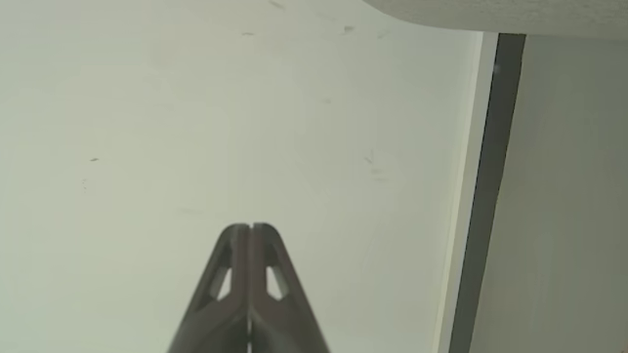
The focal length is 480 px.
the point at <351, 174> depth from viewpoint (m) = 0.690
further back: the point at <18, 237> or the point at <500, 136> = point at <500, 136>
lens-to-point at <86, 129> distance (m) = 0.595
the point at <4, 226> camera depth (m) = 0.609
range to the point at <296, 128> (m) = 0.651
